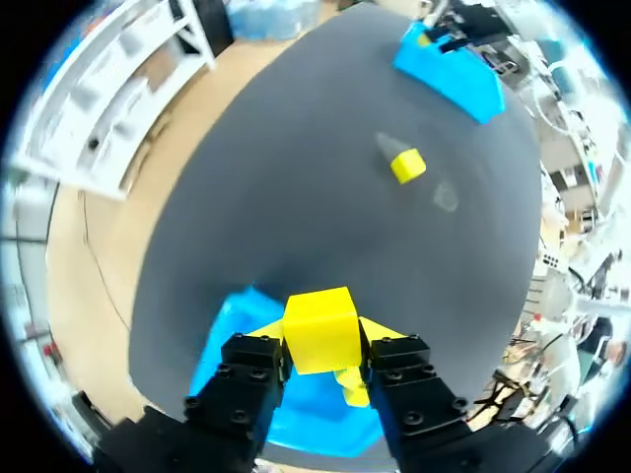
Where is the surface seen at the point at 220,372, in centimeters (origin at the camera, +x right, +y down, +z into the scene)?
(-4.5, 5.6, 6.7)

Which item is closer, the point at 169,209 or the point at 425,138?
the point at 169,209

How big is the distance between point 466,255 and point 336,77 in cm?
35.4

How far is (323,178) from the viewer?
9.84 inches

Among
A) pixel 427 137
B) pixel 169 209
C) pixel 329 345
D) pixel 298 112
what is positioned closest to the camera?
pixel 329 345

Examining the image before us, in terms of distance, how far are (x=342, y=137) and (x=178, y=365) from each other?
40.9cm

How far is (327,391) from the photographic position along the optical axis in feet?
0.756

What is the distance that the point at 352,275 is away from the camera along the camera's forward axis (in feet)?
0.806

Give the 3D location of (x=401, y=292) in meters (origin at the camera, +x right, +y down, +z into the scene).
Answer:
(0.099, 0.066, 0.251)

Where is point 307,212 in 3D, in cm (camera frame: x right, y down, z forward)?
(-2.2, -3.4, 24.5)

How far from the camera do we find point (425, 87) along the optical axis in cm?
28.3

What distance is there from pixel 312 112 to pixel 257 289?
0.248 metres

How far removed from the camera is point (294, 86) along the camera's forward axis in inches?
10.03

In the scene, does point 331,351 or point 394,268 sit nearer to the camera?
point 331,351

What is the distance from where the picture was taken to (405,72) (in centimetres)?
27.7

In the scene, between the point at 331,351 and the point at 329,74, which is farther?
the point at 329,74

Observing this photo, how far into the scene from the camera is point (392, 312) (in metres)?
0.248

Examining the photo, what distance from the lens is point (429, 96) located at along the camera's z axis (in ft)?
0.924

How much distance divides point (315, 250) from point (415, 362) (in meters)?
0.180

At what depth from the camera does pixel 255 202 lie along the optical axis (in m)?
0.239

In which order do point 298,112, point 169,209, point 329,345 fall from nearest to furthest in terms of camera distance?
point 329,345
point 169,209
point 298,112

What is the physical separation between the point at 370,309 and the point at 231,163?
0.259 meters

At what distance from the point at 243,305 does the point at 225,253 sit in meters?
0.095
